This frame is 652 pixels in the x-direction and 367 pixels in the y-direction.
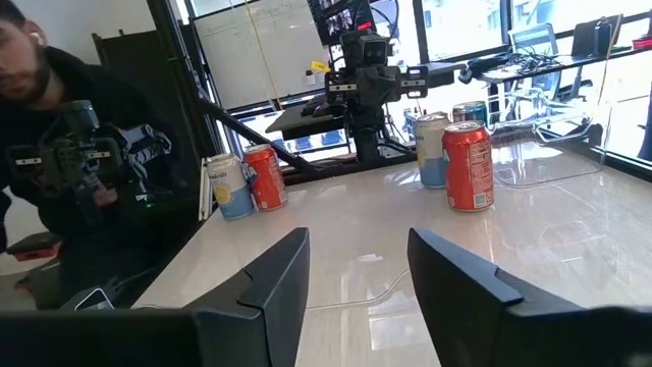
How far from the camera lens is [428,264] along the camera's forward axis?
0.290 feet

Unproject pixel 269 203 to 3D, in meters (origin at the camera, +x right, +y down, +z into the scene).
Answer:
(-0.122, 0.038, 0.653)

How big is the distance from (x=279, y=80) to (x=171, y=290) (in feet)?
9.224

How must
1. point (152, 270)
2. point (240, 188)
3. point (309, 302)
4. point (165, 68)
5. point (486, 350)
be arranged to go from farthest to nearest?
point (165, 68)
point (240, 188)
point (152, 270)
point (309, 302)
point (486, 350)

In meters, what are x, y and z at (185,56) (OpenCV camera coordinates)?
(-0.321, -0.281, 0.725)

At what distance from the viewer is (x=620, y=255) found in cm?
33.5

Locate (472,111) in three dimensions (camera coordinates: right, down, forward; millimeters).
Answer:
(219, -113, 516)

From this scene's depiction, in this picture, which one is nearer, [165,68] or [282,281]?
[282,281]

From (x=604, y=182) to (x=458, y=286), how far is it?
0.546 m

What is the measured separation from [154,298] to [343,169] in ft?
1.504

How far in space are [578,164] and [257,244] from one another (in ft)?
1.793

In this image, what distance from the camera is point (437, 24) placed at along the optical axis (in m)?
2.417

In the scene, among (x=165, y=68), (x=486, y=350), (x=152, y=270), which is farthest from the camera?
(x=165, y=68)

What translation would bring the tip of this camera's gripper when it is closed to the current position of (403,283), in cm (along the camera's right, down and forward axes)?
(7.0, 9.3, 26.1)

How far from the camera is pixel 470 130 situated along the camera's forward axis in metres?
0.446

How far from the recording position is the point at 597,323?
40 mm

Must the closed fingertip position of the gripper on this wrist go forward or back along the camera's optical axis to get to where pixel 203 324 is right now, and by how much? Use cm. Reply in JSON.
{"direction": "back", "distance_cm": 7.3}

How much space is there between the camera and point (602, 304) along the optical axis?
28.6 centimetres

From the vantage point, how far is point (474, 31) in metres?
2.374

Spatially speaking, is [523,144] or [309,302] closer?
[309,302]

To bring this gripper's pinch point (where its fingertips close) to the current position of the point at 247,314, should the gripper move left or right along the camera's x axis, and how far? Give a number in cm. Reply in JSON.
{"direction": "left", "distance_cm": 2.5}

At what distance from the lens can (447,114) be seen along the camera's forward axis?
566 millimetres

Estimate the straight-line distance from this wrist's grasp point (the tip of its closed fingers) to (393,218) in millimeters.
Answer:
417

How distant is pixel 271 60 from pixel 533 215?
2.904 metres

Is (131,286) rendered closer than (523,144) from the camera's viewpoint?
Yes

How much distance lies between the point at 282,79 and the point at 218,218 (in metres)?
2.579

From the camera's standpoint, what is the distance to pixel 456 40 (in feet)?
7.969
